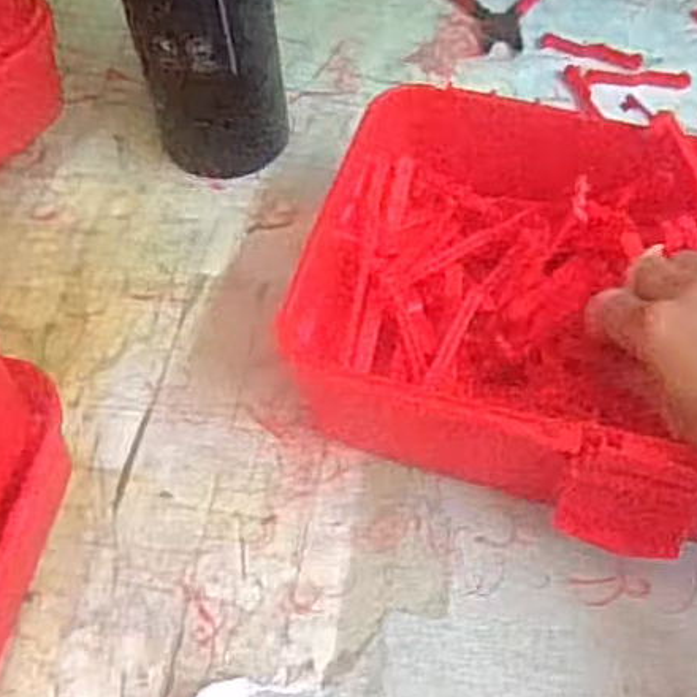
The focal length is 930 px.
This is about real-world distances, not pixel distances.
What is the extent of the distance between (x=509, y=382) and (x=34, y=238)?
30.2 centimetres

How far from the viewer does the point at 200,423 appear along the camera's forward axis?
50.4 cm

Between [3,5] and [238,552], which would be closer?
[238,552]

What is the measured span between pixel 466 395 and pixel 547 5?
0.358 m

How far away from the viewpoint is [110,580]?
18.10 inches

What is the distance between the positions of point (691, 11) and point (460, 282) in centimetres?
33.5

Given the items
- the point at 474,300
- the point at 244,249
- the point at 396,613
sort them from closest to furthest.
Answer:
the point at 396,613
the point at 474,300
the point at 244,249

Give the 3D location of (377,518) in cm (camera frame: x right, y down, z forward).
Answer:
(1.5, 8.6, 47.0)

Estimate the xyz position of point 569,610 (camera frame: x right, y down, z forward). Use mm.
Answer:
(106, 126, 437)

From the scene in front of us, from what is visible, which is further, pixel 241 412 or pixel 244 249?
pixel 244 249

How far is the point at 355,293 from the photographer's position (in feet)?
1.613

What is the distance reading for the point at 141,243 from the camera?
573 millimetres

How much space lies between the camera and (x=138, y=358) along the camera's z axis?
0.529 meters

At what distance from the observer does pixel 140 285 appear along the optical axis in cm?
55.5

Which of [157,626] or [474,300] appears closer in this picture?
[157,626]

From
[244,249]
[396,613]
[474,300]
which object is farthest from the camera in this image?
[244,249]

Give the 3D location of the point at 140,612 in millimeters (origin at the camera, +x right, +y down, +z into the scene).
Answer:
(-98, 126, 450)

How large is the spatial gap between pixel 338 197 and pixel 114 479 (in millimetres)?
185

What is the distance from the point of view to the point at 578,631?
431 mm

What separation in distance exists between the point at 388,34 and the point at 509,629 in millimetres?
428

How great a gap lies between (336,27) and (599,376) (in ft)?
1.165

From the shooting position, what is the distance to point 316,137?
0.624 m

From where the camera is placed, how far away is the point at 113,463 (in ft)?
1.616
